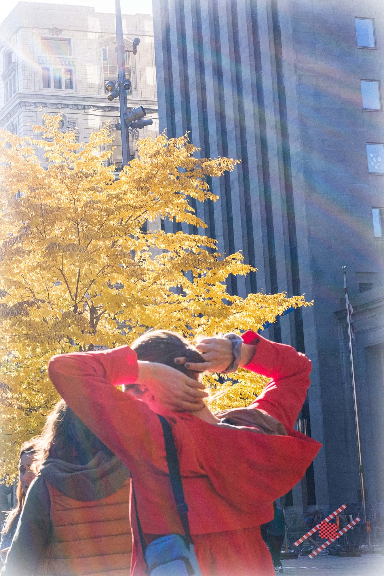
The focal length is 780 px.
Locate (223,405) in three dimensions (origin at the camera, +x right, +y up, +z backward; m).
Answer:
(0.57, -2.13, -14.23)

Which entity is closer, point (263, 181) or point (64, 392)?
point (64, 392)

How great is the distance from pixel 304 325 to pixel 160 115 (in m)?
25.4

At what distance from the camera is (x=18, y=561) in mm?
3402

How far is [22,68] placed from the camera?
230 ft

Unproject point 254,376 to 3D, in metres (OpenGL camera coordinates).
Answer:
(1.13, -1.60, -14.18)

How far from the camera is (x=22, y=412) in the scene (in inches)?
541

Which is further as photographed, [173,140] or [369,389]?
[369,389]

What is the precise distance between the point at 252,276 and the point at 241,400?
29245 mm

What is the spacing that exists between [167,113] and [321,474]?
30286 millimetres

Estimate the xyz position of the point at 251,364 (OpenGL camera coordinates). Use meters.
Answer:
(0.23, -0.29, -2.98)

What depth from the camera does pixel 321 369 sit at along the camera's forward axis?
35.4 metres

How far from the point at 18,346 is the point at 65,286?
4.97 ft

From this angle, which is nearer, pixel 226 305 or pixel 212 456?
pixel 212 456

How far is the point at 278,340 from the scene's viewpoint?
40.1 metres

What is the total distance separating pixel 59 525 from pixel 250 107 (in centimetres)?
4191

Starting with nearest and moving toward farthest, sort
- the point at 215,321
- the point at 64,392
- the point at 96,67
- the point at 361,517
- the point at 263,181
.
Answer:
the point at 64,392
the point at 215,321
the point at 361,517
the point at 263,181
the point at 96,67

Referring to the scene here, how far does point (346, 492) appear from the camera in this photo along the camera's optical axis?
3481cm

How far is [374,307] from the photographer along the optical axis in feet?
109

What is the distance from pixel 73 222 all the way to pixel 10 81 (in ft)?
208

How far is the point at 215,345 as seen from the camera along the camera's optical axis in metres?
2.77

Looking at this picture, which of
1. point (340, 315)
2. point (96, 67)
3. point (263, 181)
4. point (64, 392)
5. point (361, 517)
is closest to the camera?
point (64, 392)

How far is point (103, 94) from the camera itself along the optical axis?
7206 cm
